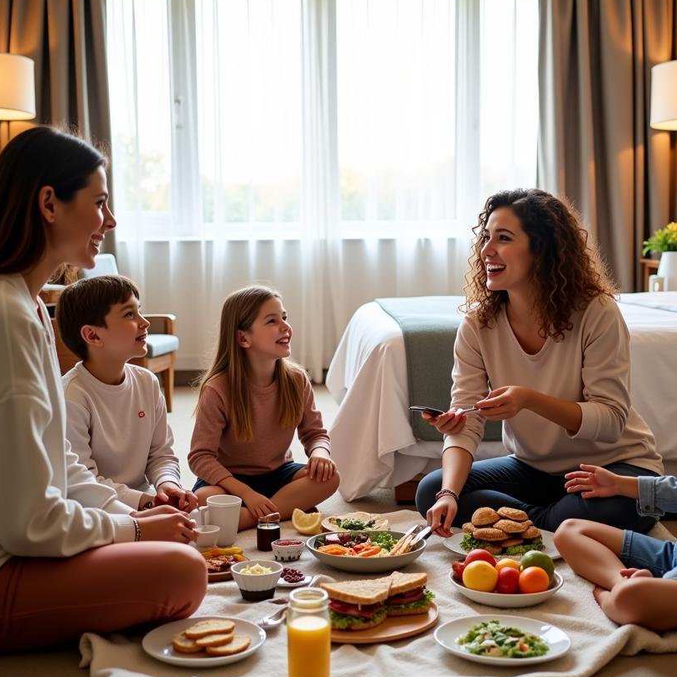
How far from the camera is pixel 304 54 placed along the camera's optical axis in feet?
18.9

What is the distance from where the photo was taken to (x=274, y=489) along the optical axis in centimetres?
284

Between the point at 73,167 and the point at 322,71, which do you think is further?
the point at 322,71

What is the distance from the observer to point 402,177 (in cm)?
587

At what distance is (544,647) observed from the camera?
1.73 meters

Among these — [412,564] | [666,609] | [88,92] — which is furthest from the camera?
[88,92]

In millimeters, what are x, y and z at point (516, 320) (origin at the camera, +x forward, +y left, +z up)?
(2570, -487, 49)

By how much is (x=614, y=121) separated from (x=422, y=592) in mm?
4410

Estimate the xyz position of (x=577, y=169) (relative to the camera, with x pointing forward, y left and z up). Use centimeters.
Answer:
(580, -148, 104)

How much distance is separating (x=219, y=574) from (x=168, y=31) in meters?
4.32

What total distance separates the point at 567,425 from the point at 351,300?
3.70m

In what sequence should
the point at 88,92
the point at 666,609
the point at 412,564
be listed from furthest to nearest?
the point at 88,92
the point at 412,564
the point at 666,609

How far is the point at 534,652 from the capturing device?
1.71 metres

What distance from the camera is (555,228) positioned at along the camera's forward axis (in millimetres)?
2445

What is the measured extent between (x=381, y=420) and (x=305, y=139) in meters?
3.17

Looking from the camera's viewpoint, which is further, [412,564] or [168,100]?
[168,100]

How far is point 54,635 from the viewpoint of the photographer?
5.85 ft

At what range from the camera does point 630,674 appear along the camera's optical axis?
1698 mm

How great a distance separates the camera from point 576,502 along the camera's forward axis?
7.81ft

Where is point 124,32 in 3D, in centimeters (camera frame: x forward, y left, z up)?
(568, 126, 181)

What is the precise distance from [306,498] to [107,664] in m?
1.11

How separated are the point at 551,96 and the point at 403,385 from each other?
128 inches
